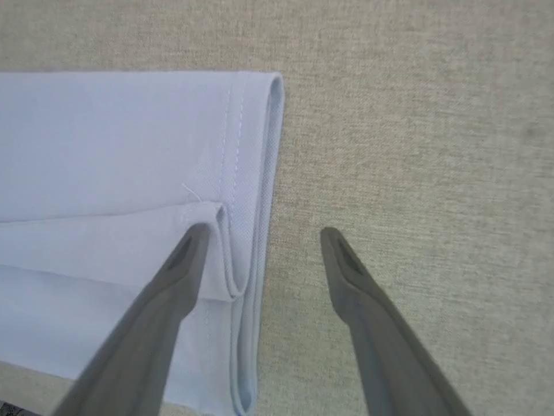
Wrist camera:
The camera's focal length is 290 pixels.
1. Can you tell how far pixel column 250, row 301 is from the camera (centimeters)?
Approx. 12.6 cm
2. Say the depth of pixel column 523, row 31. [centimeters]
Approx. 11.5 cm
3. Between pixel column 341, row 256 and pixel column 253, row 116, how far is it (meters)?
Approx. 0.066 m
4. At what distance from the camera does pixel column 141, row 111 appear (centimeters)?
Approx. 12.9 cm
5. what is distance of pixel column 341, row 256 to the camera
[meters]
Approx. 0.093 m
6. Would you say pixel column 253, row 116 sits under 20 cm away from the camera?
Yep
